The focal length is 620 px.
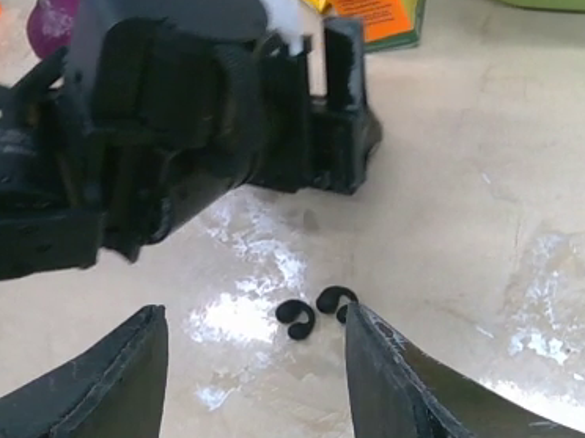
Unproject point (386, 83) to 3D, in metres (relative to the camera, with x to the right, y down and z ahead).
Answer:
(0.067, -0.097, 0.455)

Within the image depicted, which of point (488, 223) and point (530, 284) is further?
point (488, 223)

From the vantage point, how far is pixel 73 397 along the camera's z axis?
85 mm

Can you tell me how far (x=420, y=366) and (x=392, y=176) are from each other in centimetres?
32.7

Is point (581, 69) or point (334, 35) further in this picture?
point (581, 69)

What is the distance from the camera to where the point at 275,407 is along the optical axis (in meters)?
0.382

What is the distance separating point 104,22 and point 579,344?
28.7cm

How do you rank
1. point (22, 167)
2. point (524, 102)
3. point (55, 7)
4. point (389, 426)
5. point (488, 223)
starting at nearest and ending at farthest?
point (389, 426) → point (22, 167) → point (488, 223) → point (524, 102) → point (55, 7)

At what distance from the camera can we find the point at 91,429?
81 mm

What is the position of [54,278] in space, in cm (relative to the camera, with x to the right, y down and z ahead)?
(-19.4, 4.9, 49.2)

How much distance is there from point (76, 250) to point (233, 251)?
0.647 feet

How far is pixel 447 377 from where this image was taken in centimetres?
9.7

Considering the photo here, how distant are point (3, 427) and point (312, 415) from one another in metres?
0.318

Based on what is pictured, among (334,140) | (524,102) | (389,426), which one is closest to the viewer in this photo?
(389,426)

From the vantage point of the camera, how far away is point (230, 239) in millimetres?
446

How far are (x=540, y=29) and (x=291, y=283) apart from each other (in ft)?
0.786

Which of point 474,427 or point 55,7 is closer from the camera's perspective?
point 474,427

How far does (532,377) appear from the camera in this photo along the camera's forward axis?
0.339m

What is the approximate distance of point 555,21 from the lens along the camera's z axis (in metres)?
0.426

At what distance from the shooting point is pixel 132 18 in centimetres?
21.0

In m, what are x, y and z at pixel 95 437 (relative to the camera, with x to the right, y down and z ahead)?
(-0.027, 0.030, 0.083)

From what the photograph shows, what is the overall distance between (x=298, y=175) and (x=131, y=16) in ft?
0.552

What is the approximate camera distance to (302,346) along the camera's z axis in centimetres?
39.2
